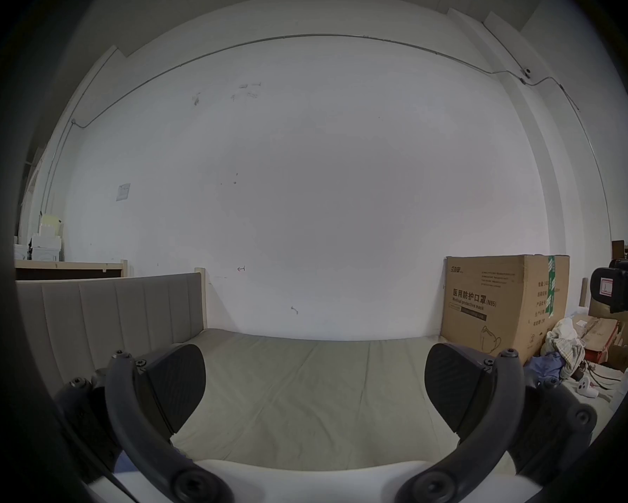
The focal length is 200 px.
Work out how far the surface at (429, 270) is from the camera's viewpoint.

Approximately 1.086 m.

Give the depth of the surface at (287, 246) relative to the camera.

1.144 m or so.

Measure how far the surface at (287, 246) and the surface at (244, 192) are from each other.

It's about 0.451 m.

please estimate depth for the surface at (244, 192)

Roughly 1.175 m from the viewpoint.

The surface at (383, 212) from the surface at (423, 363), distance?

Around 0.839 m.

Quick one: depth of the surface at (368, 114)?

Somewhere near 1.144 m.

